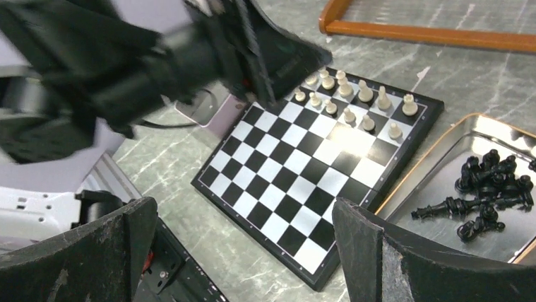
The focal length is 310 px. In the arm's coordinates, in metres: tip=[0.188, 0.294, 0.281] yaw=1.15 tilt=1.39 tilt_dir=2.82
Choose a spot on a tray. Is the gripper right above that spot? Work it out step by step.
Tray: at (479, 134)
Spot straight below the gripper: (359, 281)
Error right in the picture ~ 0.160 m
Error up in the picture ~ 0.148 m
Picture right, in the arm's axes = (cos(yaw), sin(yaw)) = (cos(1.15), sin(1.15)) = (0.408, 0.913)
Picture up, in the arm's axes = (-sin(yaw), cos(yaw)) = (-0.913, 0.408)
Move = error right * picture right + error up * picture up = 0.160 * (0.408, 0.913) + 0.148 * (-0.913, 0.408) = (-0.070, 0.206) m
New position = tip + move = (0.188, 0.294) + (-0.070, 0.206) = (0.118, 0.500) m
Length of the move = sqrt((-0.070)**2 + 0.206**2) = 0.218 m
Lined up (within 0.02 m)? 0.218 >= 0.02, so no
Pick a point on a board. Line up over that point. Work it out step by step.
Board: at (294, 158)
Spot straight below the gripper: (359, 281)
Error right in the picture ~ -0.064 m
Error up in the picture ~ 0.173 m
Picture right, in the arm's axes = (cos(yaw), sin(yaw)) = (cos(1.15), sin(1.15)) = (0.408, 0.913)
Picture up, in the arm's axes = (-sin(yaw), cos(yaw)) = (-0.913, 0.408)
Move = error right * picture right + error up * picture up = -0.064 * (0.408, 0.913) + 0.173 * (-0.913, 0.408) = (-0.184, 0.012) m
New position = tip + move = (0.188, 0.294) + (-0.184, 0.012) = (0.004, 0.306) m
Length of the move = sqrt((-0.184)**2 + 0.012**2) = 0.184 m
Lined up before the move (within 0.02 m)? 0.184 >= 0.02, so no
